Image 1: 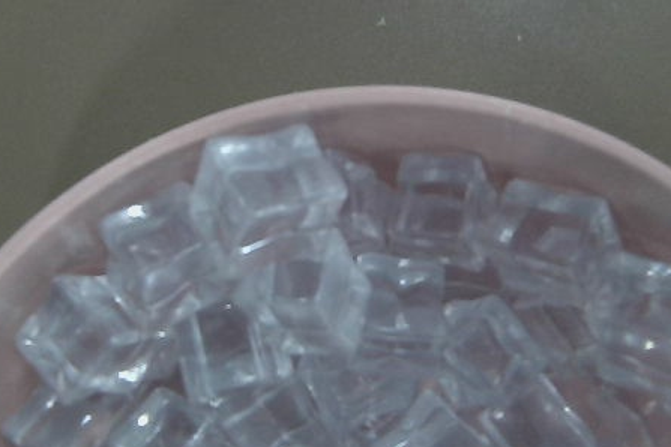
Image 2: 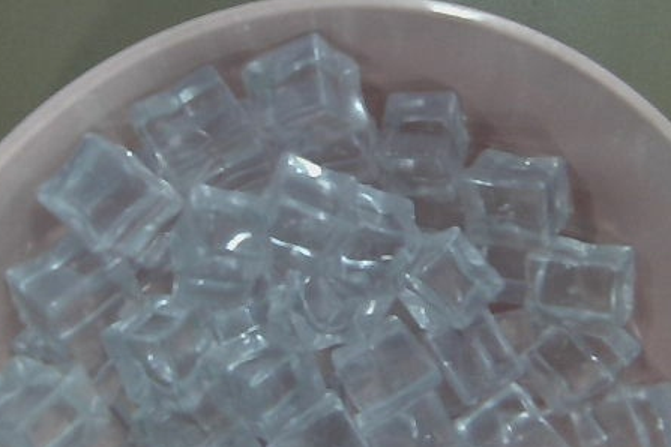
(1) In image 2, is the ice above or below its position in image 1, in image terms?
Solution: above
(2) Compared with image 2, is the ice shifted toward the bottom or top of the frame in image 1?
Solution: bottom
